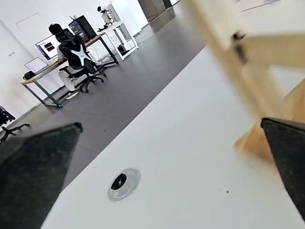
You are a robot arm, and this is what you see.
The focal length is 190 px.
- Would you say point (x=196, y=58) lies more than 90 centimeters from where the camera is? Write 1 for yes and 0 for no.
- 0
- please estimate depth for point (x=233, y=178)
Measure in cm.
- approximately 24.1 centimeters
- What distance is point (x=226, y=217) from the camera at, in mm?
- approximately 208 millimeters
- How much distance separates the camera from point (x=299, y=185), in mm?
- approximately 69 millimeters
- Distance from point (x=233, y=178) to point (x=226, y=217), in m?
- approximately 0.052 meters
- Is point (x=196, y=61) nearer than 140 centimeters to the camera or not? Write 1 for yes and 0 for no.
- 1
